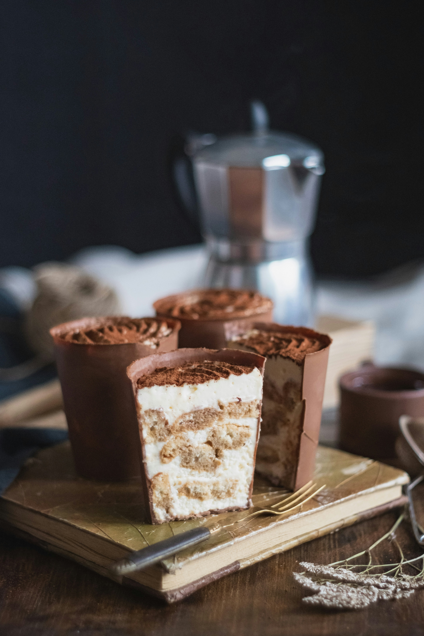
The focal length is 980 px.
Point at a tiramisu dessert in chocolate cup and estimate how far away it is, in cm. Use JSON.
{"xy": [197, 430], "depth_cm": 42.5}
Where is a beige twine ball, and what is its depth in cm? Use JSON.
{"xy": [64, 302], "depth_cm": 74.5}
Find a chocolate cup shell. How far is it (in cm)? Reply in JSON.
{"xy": [173, 362], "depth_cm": 43.7}
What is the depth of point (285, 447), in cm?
46.3
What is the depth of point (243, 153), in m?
0.58
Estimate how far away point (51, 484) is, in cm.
46.9
